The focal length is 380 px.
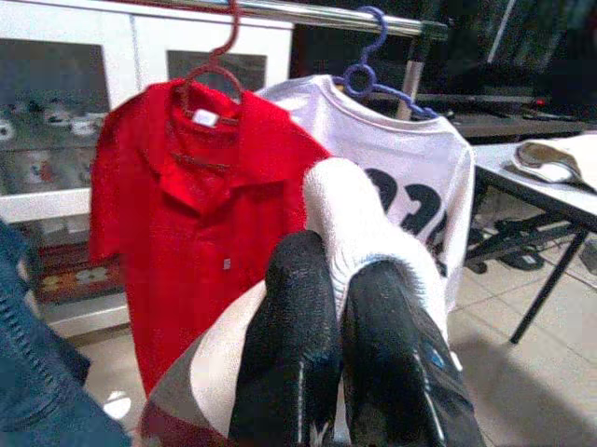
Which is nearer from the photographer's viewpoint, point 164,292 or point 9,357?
point 9,357

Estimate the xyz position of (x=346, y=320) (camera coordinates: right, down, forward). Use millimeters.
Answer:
(8, 17, 71)

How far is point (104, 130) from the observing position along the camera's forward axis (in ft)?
1.640

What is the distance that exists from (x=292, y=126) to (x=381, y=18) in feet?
0.640

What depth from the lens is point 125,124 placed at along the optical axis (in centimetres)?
47.0

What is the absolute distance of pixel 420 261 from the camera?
0.075 meters

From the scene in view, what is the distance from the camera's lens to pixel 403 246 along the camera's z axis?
0.245 ft

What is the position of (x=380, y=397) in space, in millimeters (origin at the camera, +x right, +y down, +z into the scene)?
(13, 28, 62)

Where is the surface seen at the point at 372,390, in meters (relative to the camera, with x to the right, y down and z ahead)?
(0.012, 0.027, 0.063)

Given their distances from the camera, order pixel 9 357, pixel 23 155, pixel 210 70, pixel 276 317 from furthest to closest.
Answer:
pixel 23 155, pixel 210 70, pixel 9 357, pixel 276 317

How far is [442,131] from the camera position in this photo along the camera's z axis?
51.0 centimetres

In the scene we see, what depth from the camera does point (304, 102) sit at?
0.530 meters

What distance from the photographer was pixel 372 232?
0.250 feet

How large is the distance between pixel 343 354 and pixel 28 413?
358mm

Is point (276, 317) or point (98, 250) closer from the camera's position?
point (276, 317)

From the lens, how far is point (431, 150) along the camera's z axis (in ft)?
1.737

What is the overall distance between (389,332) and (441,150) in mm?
512

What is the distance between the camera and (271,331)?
0.065 m

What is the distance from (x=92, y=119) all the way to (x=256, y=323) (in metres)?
1.022

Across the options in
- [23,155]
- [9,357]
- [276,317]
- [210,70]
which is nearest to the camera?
[276,317]

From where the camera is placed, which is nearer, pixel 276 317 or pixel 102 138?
pixel 276 317

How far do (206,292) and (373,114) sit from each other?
33.9 cm
